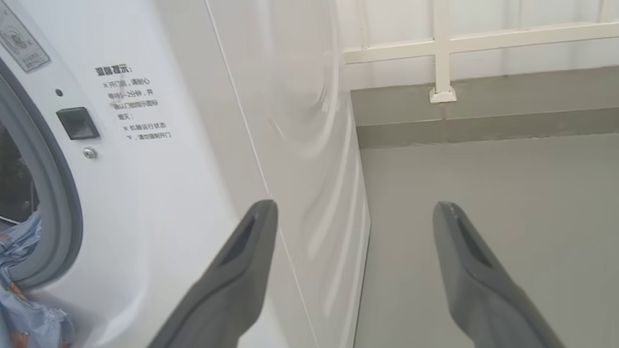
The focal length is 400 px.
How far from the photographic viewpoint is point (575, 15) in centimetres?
92.9

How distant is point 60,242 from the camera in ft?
1.157

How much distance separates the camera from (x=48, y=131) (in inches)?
11.50

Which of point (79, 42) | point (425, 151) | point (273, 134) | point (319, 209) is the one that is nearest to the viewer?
point (79, 42)

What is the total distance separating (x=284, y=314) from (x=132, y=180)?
158 millimetres

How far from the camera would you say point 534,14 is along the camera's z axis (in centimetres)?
95.1

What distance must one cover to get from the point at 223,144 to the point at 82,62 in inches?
3.31

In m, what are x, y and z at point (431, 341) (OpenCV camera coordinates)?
(0.178, 0.245, 0.562)

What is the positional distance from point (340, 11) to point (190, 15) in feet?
2.932

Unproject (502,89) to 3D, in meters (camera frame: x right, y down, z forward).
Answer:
(0.521, -0.229, 1.036)

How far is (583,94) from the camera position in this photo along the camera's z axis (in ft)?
3.024

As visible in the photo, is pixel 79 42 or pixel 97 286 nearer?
pixel 79 42

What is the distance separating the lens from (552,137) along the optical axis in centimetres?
89.1

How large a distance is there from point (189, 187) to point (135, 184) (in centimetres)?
3.9

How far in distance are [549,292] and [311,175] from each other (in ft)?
1.433

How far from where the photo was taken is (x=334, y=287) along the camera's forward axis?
495mm

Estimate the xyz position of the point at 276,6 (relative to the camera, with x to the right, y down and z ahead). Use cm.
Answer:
(-2.7, -14.1, 34.4)

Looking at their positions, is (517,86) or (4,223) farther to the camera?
(517,86)

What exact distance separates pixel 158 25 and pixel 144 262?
188mm

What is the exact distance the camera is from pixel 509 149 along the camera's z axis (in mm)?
894

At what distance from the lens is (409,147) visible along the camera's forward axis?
0.999 m

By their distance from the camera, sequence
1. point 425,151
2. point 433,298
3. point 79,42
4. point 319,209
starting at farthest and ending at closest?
point 425,151 > point 433,298 > point 319,209 > point 79,42

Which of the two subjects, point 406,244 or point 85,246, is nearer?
point 85,246
